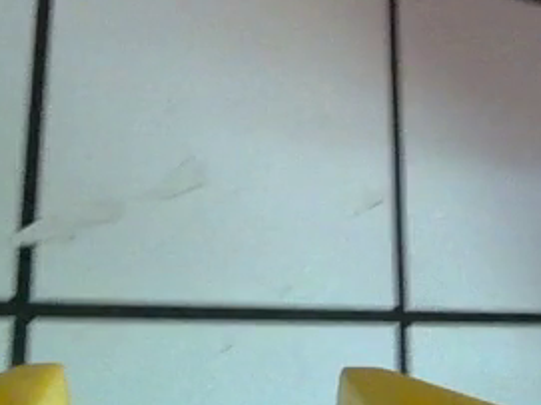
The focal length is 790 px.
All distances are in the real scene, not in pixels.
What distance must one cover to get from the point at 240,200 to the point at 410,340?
0.061 m

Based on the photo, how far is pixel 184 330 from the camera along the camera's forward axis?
6.98 inches

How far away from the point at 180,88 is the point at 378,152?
60 millimetres

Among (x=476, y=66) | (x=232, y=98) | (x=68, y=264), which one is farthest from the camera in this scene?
(x=476, y=66)

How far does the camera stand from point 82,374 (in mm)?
163

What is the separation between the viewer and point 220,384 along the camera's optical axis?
0.594 feet

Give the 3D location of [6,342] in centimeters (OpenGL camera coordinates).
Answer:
(-5.2, -2.8, -15.5)

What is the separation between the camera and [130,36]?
0.176 m

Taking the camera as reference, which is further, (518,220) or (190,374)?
(518,220)

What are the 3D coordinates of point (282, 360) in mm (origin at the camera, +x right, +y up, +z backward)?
(2, -36, -190)

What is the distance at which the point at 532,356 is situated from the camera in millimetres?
236

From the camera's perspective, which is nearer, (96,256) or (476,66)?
(96,256)

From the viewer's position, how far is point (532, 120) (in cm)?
24.8

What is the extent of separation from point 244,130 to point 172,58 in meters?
0.025

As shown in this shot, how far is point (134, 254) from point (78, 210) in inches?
0.63

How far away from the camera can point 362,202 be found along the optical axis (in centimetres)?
20.8

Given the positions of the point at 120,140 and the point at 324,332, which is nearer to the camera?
the point at 120,140

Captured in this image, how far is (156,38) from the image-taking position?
0.591 ft

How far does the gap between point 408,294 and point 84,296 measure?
8.9 cm

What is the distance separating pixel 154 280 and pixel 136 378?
0.068 ft

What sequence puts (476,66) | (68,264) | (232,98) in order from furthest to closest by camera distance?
(476,66), (232,98), (68,264)

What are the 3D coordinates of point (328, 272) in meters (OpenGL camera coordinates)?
(0.014, -0.017, -0.200)

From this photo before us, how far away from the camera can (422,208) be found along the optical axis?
21.9 cm
